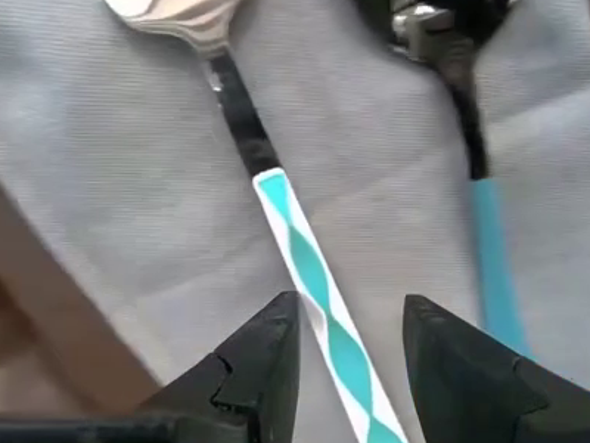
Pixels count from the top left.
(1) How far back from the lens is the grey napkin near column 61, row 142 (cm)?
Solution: 9.8 cm.
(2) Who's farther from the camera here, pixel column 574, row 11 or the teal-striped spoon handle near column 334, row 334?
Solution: The teal-striped spoon handle near column 334, row 334.
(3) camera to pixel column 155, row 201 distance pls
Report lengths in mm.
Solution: 104 mm.
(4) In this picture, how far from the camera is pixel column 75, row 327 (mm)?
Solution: 121 mm.
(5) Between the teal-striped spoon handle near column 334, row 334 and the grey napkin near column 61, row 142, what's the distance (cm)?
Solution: 7.4 cm.
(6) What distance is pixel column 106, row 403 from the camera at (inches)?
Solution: 5.2 in.
